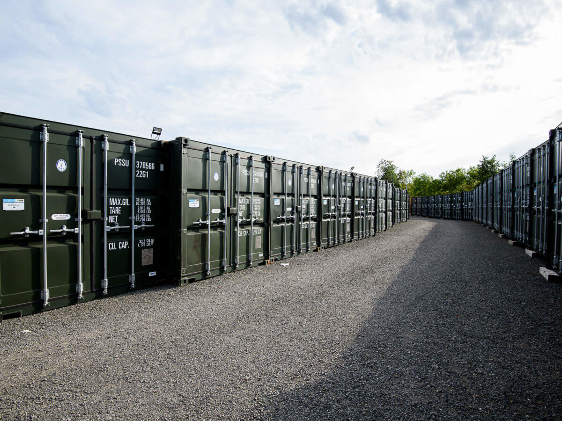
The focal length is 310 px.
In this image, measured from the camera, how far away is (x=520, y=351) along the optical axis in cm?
396

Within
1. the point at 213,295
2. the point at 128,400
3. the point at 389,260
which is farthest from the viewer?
the point at 389,260

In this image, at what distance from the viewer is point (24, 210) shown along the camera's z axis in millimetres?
5113

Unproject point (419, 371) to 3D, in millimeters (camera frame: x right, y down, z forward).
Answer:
(1569, 1824, 3512)

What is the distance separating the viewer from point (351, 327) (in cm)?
471

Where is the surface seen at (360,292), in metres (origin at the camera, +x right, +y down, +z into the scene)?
(1.69, 1.73, 6.56)

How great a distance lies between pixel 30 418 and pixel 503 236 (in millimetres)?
18487

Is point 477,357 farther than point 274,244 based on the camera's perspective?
No

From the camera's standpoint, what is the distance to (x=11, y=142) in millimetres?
4984

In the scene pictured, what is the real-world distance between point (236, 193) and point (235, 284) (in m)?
2.49

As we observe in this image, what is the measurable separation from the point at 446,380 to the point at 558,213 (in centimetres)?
656

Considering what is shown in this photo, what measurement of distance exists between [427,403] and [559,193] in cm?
729

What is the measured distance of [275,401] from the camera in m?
2.98

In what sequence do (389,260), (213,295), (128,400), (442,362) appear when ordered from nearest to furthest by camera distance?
(128,400) → (442,362) → (213,295) → (389,260)

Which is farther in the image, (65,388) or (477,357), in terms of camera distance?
(477,357)

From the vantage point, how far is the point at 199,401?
2.97m

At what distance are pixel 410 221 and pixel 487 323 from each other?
29.2 meters

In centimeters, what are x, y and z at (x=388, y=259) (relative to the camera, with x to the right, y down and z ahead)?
(357, 162, 1025)

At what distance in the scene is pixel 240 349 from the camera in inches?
158

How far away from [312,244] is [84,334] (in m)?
8.71

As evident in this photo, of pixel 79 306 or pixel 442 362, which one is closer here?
pixel 442 362

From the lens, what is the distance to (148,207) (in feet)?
22.9

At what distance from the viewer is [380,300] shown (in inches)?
237
